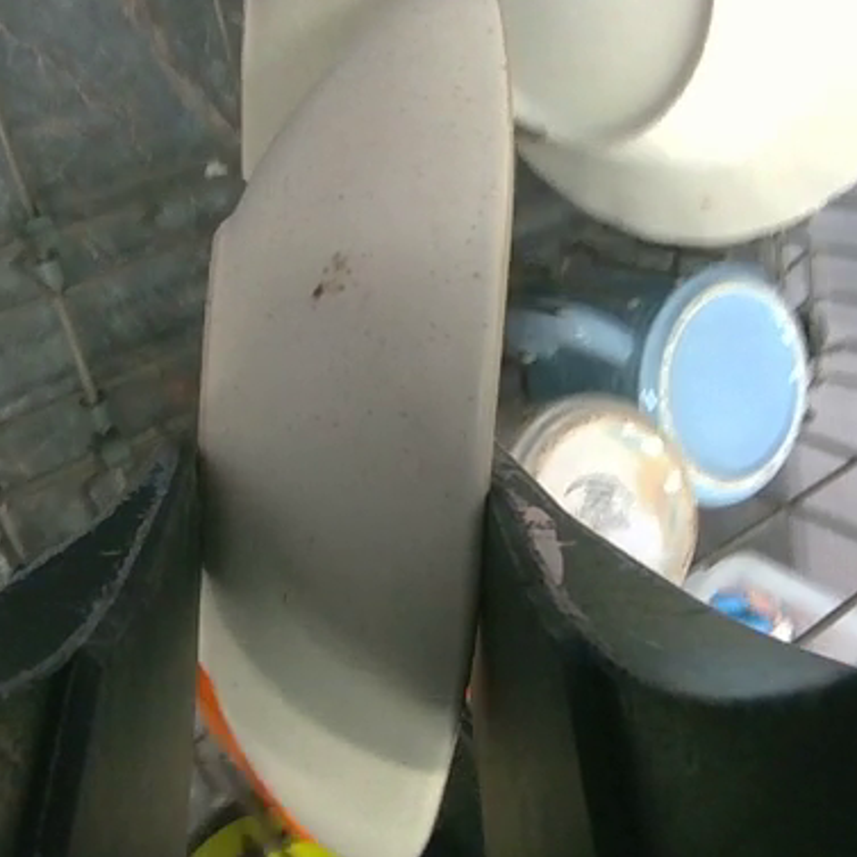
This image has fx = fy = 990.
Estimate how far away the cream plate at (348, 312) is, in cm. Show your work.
Actual size ≈ 4.0 cm
Opposite edges: (200, 390), (495, 413)
Apparent size = √((495 − 200)² + (413 − 390)²) = 296 px
Depth = focal length × actual size ÷ apparent size = 990 × 4.0 ÷ 296 = 13.4 cm
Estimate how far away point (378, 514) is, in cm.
12.5
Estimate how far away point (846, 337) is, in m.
0.58
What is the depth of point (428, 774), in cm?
13.3
